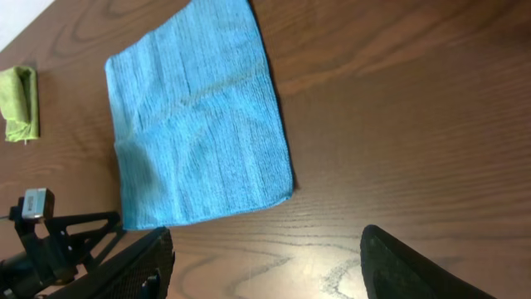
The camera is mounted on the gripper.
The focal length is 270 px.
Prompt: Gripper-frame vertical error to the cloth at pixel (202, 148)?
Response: Down 81 millimeters

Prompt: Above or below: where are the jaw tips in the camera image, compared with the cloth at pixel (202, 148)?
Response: Below

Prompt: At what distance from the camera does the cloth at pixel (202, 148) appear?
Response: 367 millimeters

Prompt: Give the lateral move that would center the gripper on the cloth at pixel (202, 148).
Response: Left 85 millimeters

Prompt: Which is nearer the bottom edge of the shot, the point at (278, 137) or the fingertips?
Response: The fingertips

